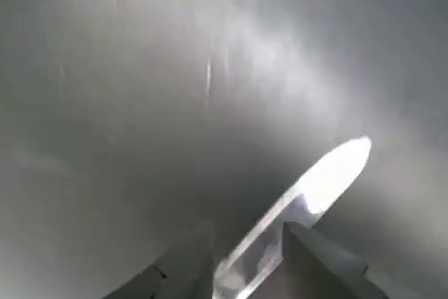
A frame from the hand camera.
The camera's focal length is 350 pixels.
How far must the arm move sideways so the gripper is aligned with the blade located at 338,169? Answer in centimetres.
4.2 cm right, approximately.
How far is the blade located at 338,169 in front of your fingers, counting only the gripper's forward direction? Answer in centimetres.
4.7 cm in the pointing direction.
